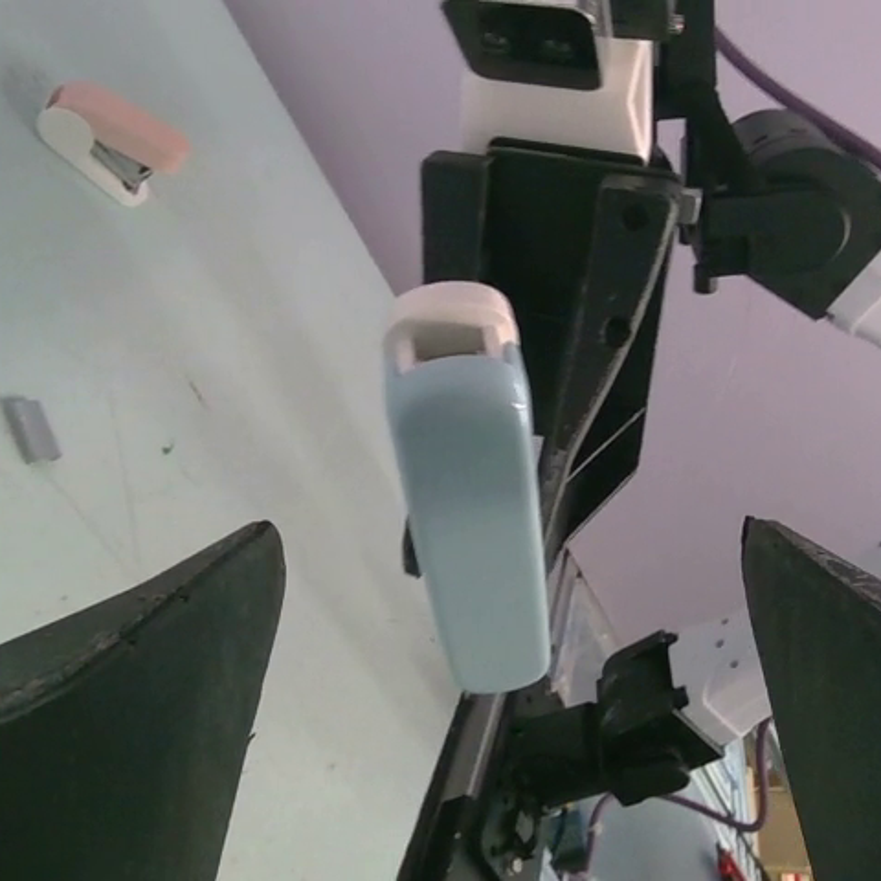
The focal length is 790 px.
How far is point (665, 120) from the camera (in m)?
0.293
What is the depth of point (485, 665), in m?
0.198
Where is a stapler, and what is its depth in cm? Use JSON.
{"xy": [459, 399], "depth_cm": 15.0}
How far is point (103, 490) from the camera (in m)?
0.349
